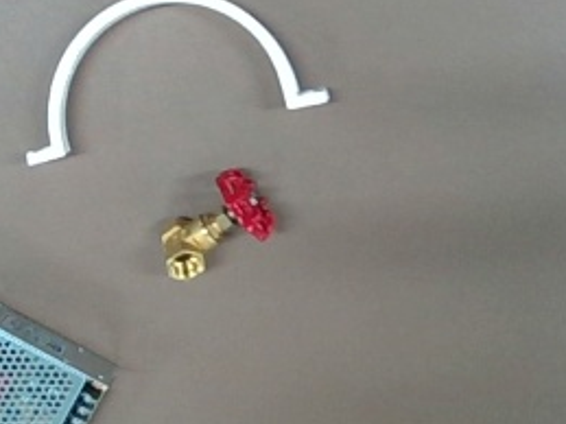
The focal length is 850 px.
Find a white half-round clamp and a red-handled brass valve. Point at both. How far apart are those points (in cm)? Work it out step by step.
White half-round clamp: at (298, 97), depth ≈ 53.9 cm
Red-handled brass valve: at (191, 237), depth ≈ 55.0 cm
Gap across the image ≈ 11.3 cm
Depth gap = 55.0 - 53.9 = 1.1 cm
Total distance = √(gap across the image² + depth gap²) = √(11.3² + 1.1²) = 11.4 cm
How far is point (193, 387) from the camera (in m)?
0.594
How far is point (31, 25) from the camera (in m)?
0.561
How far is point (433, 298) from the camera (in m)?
0.578
